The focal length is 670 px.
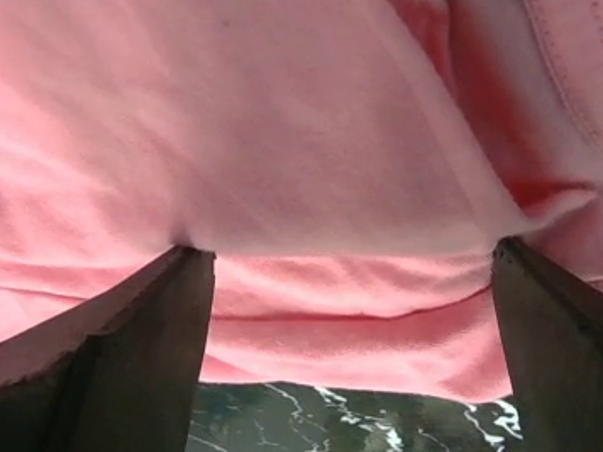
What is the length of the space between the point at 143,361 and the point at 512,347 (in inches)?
2.79

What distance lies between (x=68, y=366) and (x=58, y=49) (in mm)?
59

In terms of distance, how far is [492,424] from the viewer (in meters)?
0.23

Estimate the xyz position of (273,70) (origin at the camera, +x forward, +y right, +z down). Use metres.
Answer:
(0.110, -0.005, -0.026)

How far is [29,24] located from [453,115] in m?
0.07

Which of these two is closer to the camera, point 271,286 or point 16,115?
point 16,115

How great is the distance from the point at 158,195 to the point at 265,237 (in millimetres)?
24

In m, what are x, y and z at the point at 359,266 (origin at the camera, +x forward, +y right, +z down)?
(0.145, 0.013, 0.009)

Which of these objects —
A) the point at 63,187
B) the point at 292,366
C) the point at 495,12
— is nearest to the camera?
the point at 495,12

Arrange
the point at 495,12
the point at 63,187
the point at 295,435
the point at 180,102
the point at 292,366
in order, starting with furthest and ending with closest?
the point at 295,435 → the point at 292,366 → the point at 63,187 → the point at 180,102 → the point at 495,12

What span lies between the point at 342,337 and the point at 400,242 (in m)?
0.05

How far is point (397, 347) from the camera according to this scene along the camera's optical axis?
0.16m

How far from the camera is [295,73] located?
0.11m

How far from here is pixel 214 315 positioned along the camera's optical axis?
0.572 feet

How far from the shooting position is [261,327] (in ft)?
0.56

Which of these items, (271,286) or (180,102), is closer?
(180,102)

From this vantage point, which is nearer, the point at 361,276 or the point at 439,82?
the point at 439,82

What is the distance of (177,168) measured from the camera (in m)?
0.13

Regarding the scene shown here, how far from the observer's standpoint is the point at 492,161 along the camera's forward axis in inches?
4.63

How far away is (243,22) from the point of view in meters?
0.10

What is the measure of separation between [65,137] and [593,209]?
0.10 meters

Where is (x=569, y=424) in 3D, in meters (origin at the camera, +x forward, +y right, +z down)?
(0.097, 0.039, 0.029)

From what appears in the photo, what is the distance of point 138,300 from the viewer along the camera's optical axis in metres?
0.11
